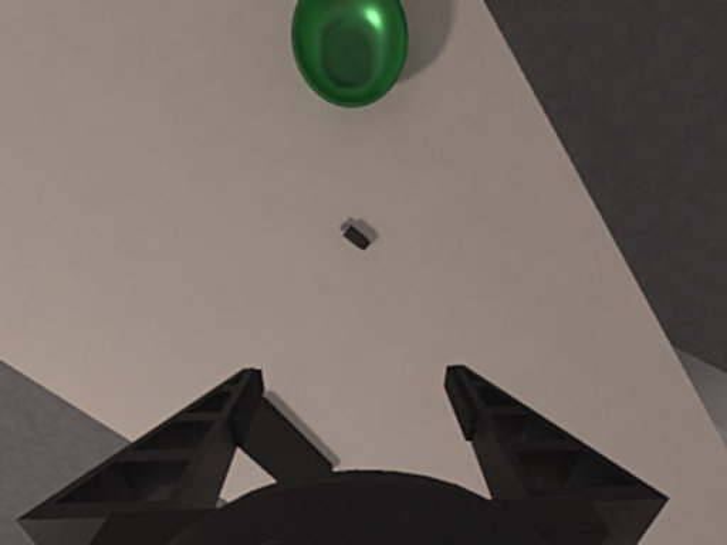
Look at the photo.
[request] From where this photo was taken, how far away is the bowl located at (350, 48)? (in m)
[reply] 0.205
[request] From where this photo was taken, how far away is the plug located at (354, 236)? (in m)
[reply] 0.246
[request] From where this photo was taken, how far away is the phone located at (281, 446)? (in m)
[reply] 0.320
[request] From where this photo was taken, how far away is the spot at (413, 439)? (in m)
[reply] 0.336
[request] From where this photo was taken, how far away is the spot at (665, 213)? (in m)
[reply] 1.084
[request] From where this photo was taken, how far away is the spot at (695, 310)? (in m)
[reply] 1.232
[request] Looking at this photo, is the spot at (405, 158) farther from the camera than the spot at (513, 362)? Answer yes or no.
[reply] No
